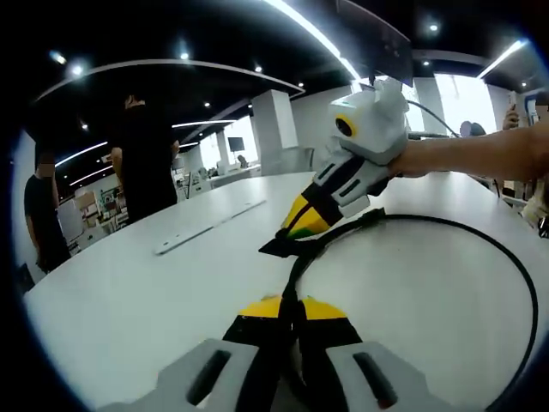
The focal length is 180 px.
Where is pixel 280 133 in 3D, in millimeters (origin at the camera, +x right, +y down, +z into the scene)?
(-144, -1853, 4043)

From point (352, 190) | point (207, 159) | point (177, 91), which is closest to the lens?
point (352, 190)

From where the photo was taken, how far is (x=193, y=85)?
2.604 meters

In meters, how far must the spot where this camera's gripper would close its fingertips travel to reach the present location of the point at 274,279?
0.040

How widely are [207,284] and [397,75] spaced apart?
110.4cm

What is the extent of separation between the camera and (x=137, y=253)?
0.871 ft

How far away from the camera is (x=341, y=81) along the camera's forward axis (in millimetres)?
3693

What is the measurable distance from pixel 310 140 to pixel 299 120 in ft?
2.285

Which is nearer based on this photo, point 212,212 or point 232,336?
point 232,336

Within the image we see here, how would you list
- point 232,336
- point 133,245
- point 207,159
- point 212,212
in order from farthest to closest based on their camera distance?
point 207,159
point 212,212
point 133,245
point 232,336

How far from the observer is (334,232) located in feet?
0.708

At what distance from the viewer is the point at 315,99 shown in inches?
168.84

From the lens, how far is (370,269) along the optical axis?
0.477 feet

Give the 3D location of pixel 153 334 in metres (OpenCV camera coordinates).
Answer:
(-0.114, 0.105, 0.095)

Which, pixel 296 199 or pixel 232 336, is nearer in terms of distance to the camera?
pixel 232 336

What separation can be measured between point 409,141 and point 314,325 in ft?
0.708

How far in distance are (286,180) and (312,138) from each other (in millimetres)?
4463

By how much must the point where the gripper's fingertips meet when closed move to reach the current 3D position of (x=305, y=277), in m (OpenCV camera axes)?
(0.019, 0.009, 0.031)

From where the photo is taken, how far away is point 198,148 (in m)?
5.551

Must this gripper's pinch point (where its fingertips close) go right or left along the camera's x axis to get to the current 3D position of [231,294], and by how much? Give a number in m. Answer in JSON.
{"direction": "left", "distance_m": 0.048}

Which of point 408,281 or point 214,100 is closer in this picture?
point 408,281

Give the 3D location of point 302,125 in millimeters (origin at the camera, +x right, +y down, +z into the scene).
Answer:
(438, -2434, 4750)

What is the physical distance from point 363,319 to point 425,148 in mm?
201

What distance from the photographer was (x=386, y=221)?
0.735 feet

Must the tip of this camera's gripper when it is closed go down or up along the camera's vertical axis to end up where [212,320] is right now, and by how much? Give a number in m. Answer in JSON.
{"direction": "down", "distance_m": 0.037}

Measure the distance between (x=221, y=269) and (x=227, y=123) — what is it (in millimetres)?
6217

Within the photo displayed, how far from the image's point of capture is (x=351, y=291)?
0.126 meters
